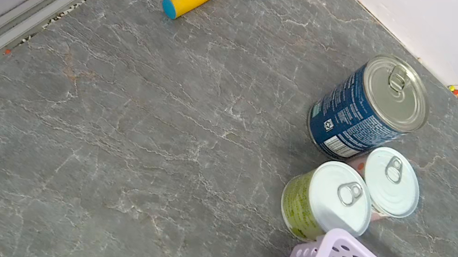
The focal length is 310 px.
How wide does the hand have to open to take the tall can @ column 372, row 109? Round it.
8 centimeters.
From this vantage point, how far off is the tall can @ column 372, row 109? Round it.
31 centimeters.
